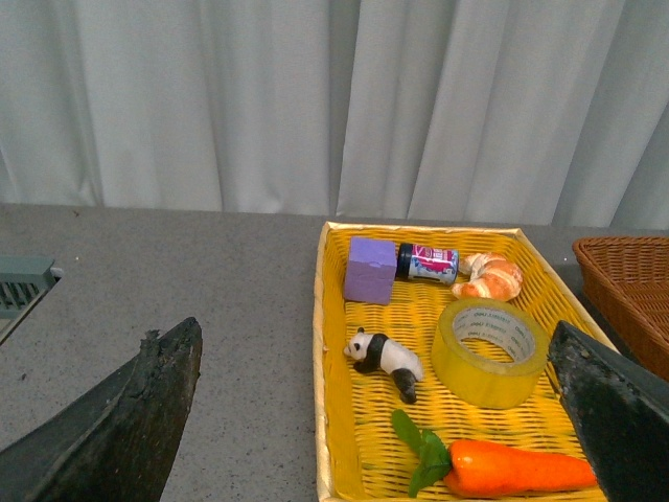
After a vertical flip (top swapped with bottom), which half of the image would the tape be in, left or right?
right

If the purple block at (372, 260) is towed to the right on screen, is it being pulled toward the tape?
yes

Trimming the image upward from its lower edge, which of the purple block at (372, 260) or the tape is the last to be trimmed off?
the purple block

